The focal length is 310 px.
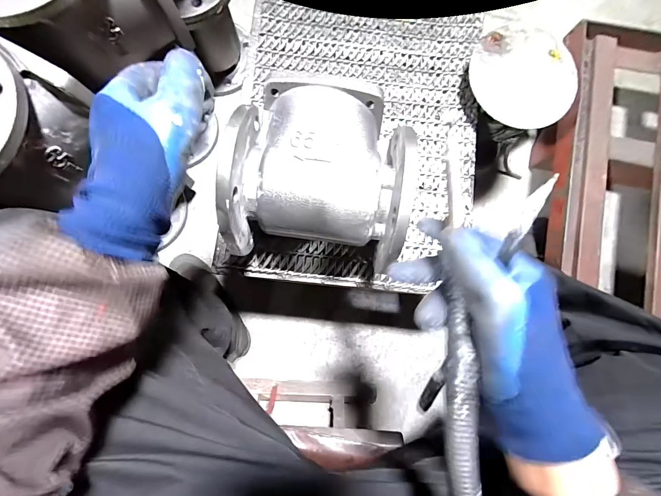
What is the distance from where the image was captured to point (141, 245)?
0.667 feet

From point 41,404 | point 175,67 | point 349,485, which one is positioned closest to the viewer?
point 41,404

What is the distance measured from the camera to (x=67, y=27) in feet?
1.185

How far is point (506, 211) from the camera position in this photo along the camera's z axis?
700 millimetres

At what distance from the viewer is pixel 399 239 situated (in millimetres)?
319

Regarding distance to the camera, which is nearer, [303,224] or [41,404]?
[41,404]

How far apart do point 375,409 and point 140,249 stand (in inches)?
23.03

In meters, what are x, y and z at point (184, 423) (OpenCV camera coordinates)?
(-0.129, 0.156, 0.276)

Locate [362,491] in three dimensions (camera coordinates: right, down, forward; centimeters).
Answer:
(3.0, 23.2, 29.7)

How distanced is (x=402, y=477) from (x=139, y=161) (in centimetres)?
35.1

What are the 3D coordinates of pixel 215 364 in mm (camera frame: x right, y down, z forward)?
(-131, 133, 354)

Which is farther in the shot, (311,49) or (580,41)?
(580,41)

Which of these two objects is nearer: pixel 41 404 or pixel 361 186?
pixel 41 404

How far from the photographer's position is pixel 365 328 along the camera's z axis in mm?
670

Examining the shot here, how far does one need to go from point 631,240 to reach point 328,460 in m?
0.736

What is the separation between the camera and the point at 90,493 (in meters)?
0.247

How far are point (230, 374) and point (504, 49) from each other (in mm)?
607

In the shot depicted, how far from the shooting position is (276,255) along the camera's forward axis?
480 mm

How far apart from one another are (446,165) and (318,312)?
38.8 cm

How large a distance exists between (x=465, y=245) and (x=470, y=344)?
0.223 ft

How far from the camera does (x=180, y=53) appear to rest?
22.6 centimetres

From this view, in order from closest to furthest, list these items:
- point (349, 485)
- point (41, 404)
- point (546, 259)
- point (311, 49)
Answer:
point (41, 404)
point (349, 485)
point (311, 49)
point (546, 259)

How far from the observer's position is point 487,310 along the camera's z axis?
7.79 inches
